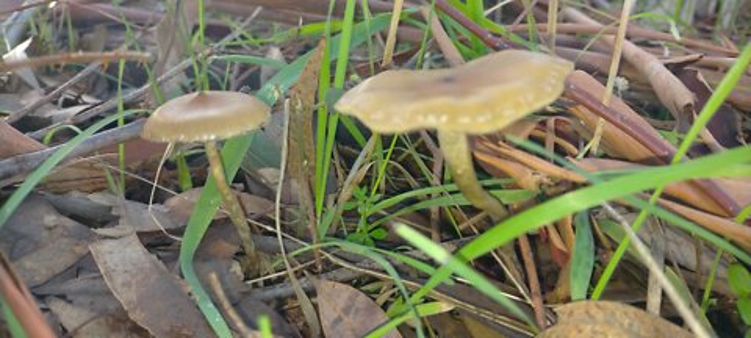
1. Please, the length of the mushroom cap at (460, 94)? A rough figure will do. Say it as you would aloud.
four centimetres
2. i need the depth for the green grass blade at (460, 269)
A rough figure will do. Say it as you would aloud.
twenty centimetres
